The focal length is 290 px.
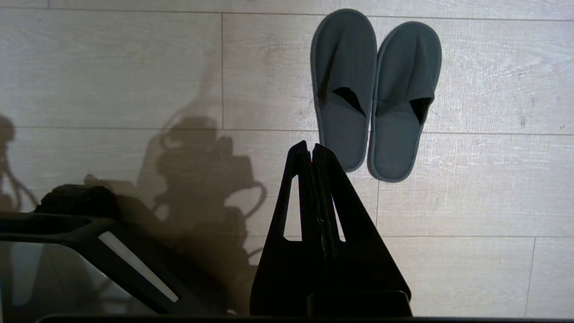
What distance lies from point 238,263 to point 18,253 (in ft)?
1.093

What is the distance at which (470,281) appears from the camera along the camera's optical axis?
0.562 m

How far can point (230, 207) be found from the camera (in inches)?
20.94

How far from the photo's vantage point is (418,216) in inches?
21.40

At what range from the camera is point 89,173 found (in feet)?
1.692

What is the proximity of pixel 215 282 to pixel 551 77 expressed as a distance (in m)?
0.717

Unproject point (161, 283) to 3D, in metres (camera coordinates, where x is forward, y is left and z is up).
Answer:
(0.342, 0.150, -0.146)

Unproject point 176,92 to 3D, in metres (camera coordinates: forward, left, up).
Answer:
(0.501, 0.193, 0.119)

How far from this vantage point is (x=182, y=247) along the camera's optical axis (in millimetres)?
539

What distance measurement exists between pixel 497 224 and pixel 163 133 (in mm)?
644

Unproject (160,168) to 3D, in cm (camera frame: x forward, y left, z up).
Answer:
(51.9, 22.9, -1.4)

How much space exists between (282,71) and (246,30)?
0.292 feet

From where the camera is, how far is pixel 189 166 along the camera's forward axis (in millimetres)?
519

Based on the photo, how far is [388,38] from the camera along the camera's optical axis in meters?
0.485

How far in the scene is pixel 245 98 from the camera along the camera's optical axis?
1.659ft

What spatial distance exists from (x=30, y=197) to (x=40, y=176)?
44 millimetres

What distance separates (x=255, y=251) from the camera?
544 mm

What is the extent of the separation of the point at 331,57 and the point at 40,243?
448 mm
